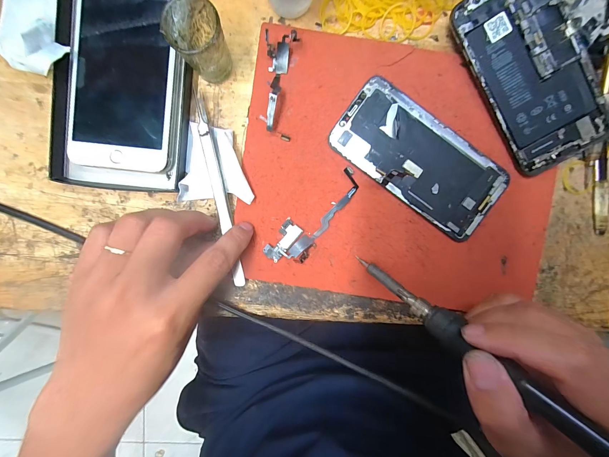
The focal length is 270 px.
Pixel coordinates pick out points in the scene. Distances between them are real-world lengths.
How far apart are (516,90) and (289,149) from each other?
17.8 centimetres

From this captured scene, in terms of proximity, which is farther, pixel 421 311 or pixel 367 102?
pixel 367 102

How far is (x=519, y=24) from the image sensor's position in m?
0.193

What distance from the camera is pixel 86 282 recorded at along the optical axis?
6.24 inches

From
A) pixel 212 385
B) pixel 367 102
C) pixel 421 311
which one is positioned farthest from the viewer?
pixel 212 385

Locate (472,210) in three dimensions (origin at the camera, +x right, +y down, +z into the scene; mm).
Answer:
(135, -15, 214)

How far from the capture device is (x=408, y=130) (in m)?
0.212

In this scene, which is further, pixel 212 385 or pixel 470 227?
pixel 212 385

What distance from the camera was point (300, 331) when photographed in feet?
1.250

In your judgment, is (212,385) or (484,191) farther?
(212,385)

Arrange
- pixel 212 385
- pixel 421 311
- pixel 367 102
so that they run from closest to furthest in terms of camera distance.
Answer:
pixel 421 311, pixel 367 102, pixel 212 385

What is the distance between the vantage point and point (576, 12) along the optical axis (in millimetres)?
211

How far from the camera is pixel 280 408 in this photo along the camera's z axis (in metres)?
0.305

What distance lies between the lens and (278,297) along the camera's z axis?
0.226m

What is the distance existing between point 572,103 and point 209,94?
0.279 m

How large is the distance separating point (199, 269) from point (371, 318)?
0.147 m

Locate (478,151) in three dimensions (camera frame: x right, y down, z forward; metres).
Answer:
(0.141, -0.062, 0.215)

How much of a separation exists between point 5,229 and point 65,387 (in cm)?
15.0

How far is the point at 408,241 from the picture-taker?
0.716ft

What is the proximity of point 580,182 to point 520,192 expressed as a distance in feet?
0.180

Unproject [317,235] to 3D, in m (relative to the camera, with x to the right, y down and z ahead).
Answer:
(0.010, 0.006, 0.218)

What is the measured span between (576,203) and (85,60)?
0.410 metres

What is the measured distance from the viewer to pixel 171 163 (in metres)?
0.211
